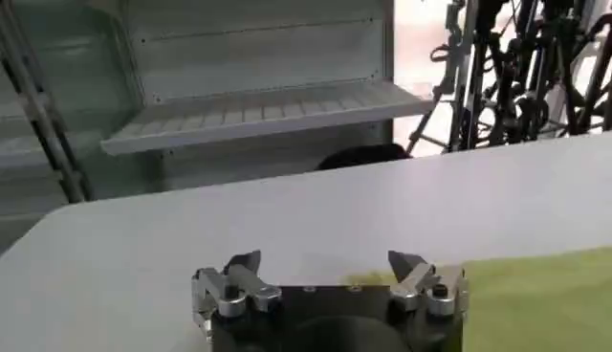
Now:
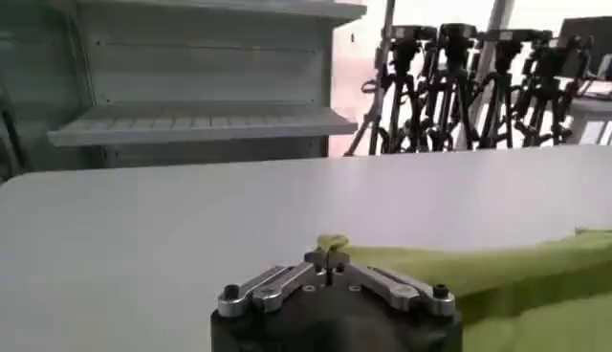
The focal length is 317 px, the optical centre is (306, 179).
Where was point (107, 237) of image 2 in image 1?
[143, 316]
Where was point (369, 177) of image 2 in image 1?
[491, 185]
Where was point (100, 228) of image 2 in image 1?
[135, 297]
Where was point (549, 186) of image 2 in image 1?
out of view
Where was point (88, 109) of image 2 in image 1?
[139, 111]
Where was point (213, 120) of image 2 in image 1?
[265, 111]
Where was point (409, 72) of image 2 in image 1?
[494, 29]
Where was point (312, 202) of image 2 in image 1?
[422, 237]
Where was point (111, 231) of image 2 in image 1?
[148, 302]
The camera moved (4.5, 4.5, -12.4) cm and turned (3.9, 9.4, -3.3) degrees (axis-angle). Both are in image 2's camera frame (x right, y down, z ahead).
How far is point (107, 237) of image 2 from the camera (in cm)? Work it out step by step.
In image 1: (143, 316)
Lens distortion: small
Without the rotation = (143, 316) rotated by (-3.9, -9.4, 3.3) degrees = (53, 347)
Parallax in y = 347 − 237 = 110 px
Pixels from centre = 347 − 179 = 168 px
Depth = (focal length × move down − pixels from centre × move ahead) ÷ parallax = (317 × 4.5 − 168 × (-12.4)) ÷ 110 = (1426.5 − (-2083.2)) ÷ 110 = 3509.7 ÷ 110 = 31.9 cm
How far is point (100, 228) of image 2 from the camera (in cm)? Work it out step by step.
In image 1: (135, 297)
Lens distortion: small
Without the rotation = (135, 297) rotated by (-3.9, -9.4, 3.3) degrees = (45, 325)
Parallax in y = 325 − 228 = 97 px
Pixels from centre = 325 − 179 = 146 px
Depth = (focal length × move down − pixels from centre × move ahead) ÷ parallax = (317 × 4.5 − 146 × (-12.4)) ÷ 97 = (1426.5 − (-1810.4)) ÷ 97 = 3236.9 ÷ 97 = 33.4 cm
